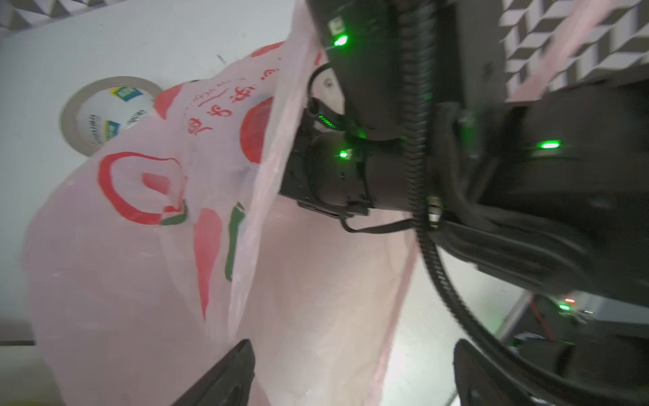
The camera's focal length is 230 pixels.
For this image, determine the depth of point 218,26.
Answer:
35.8 cm from the camera.
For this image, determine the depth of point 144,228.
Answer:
25.9 cm from the camera.
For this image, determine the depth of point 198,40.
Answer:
34.4 cm from the camera.
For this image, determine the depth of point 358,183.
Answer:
14.7 cm from the camera.
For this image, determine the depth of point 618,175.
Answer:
7.3 cm from the camera.
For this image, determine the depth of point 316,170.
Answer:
16.4 cm from the camera.
